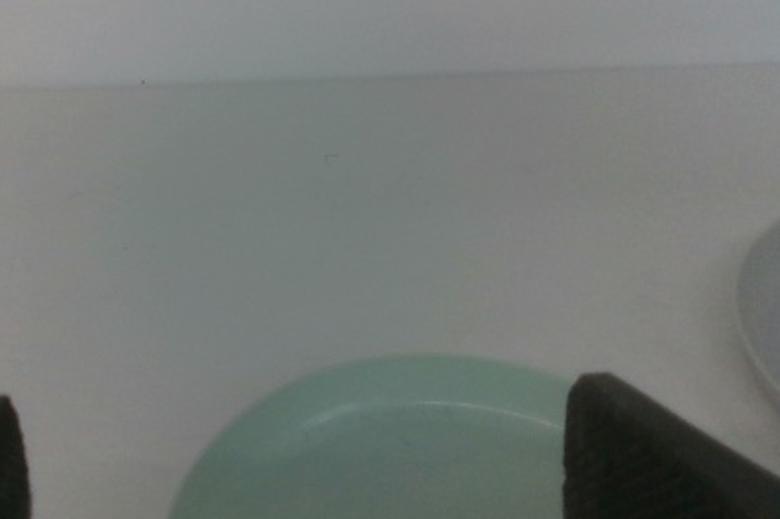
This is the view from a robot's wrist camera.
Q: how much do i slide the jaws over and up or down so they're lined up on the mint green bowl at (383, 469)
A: 1.4 in to the right, 4.7 in down
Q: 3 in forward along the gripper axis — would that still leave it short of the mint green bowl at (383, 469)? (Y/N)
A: Y
